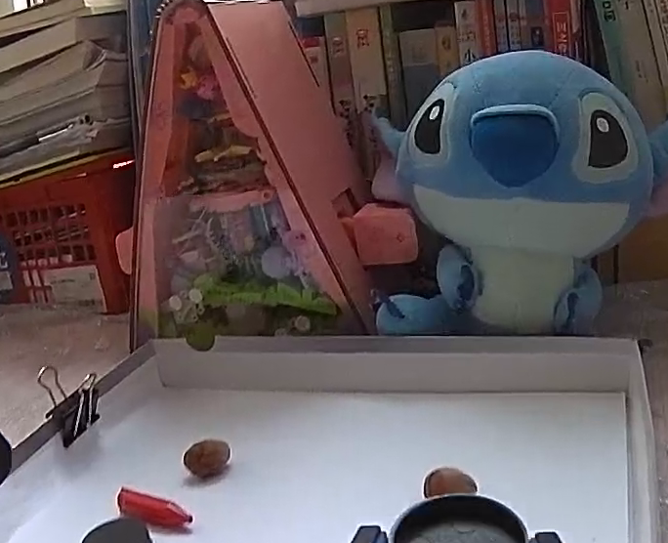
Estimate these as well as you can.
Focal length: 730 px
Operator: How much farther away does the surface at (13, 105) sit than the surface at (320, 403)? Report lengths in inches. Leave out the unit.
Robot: 6.7
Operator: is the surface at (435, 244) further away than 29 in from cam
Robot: no
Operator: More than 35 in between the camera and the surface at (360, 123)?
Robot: no
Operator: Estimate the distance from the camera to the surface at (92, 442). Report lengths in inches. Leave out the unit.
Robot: 15.5
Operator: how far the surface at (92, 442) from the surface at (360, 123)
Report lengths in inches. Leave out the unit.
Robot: 11.9
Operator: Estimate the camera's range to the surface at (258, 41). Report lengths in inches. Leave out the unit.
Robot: 17.3
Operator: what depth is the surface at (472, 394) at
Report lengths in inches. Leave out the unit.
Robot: 15.4
